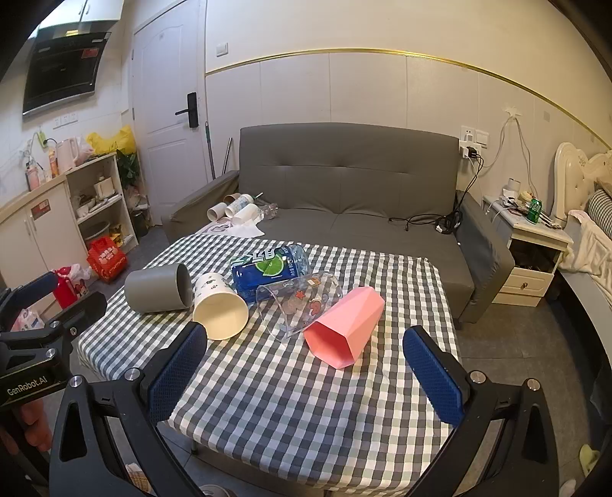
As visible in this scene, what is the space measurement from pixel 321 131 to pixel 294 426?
1.170 metres

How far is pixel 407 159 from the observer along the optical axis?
0.974 m

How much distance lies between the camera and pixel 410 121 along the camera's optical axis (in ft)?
3.150

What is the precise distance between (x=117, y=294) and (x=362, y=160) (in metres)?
1.085

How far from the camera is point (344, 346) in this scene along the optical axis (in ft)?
0.817

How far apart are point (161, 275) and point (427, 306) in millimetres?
400

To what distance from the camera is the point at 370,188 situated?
1.077m

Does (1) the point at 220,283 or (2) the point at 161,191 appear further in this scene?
(2) the point at 161,191

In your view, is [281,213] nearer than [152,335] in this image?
No

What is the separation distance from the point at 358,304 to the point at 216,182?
117.2cm

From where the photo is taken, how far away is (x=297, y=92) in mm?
1042

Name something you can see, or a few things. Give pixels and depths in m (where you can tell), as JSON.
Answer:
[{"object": "blue-labelled bottle", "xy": [268, 270], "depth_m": 0.322}, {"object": "nightstand", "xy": [536, 245]}, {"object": "clear printed cup", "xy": [298, 302]}, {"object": "pink faceted cup", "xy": [344, 325], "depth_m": 0.230}, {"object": "grey cup", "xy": [157, 289], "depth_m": 0.289}, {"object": "checkered table", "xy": [291, 405], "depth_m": 0.209}]

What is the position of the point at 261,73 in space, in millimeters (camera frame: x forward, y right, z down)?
(1022, -250, -1033)

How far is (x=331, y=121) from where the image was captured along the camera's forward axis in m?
1.083

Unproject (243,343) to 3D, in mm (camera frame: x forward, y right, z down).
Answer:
(281, -80, 111)

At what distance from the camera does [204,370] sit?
0.241 metres

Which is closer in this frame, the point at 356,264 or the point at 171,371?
the point at 171,371

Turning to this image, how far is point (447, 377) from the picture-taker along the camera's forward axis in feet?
0.210
